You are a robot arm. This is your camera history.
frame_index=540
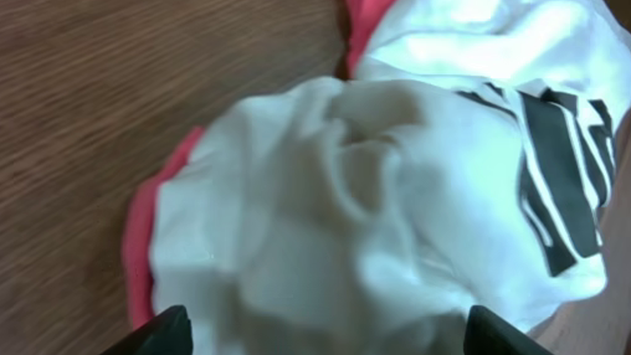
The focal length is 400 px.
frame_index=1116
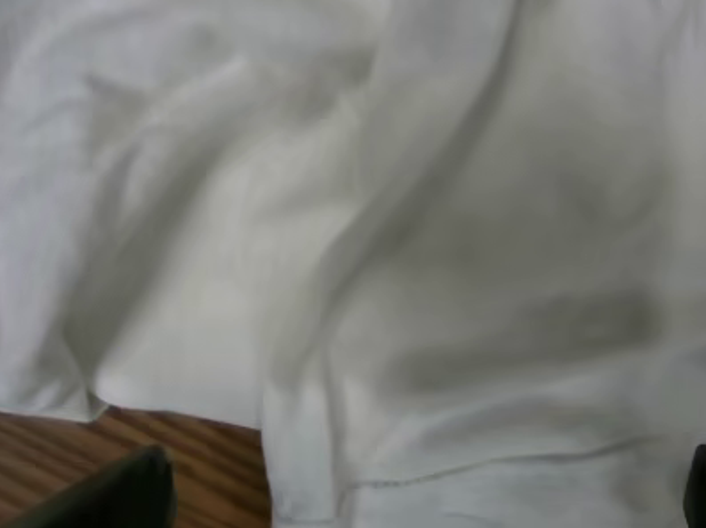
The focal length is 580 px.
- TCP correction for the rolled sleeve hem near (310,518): 3.3 cm to the left; 5.7 cm down
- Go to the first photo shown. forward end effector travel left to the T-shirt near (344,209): 2.2 cm
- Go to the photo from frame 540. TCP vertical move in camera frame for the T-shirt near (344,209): up
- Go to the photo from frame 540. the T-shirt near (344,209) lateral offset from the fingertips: 0.4 cm to the right
